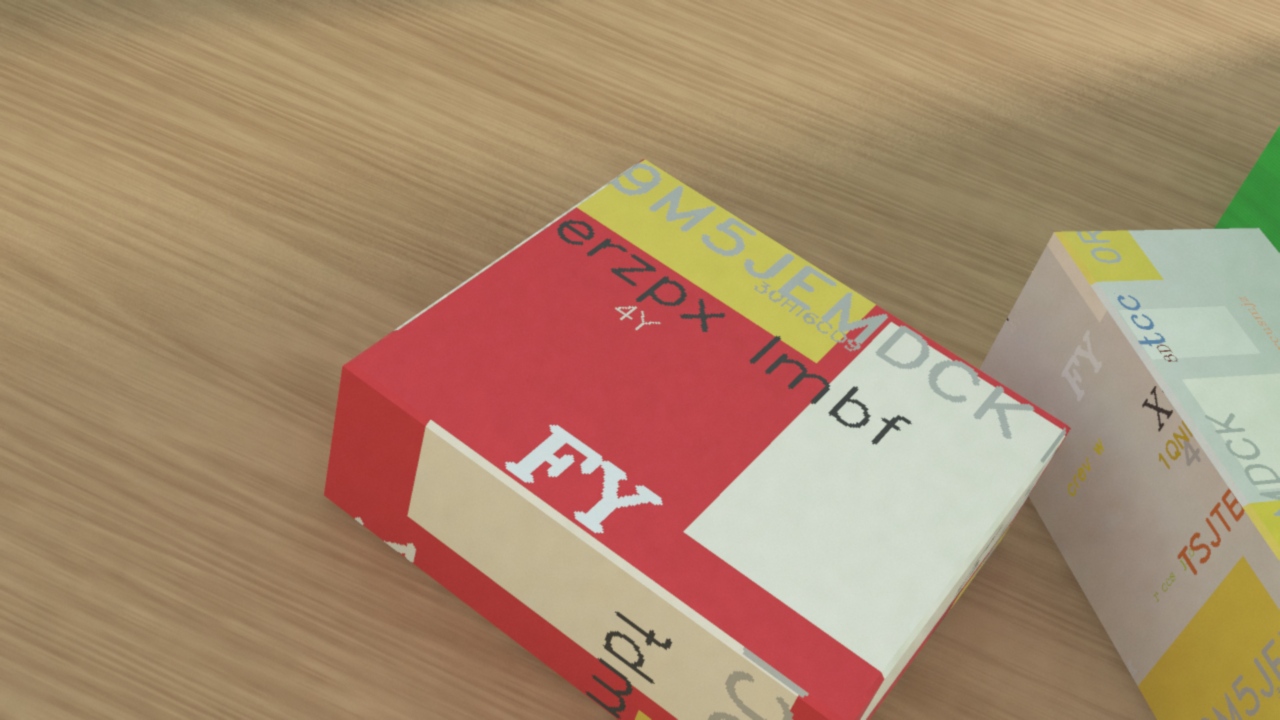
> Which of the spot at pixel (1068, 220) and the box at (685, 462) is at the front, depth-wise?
The box at (685, 462).
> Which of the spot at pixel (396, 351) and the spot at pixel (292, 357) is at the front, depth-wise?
The spot at pixel (396, 351).
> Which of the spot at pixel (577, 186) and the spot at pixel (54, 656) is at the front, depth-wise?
The spot at pixel (54, 656).
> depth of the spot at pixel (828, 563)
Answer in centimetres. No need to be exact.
About 21 cm.
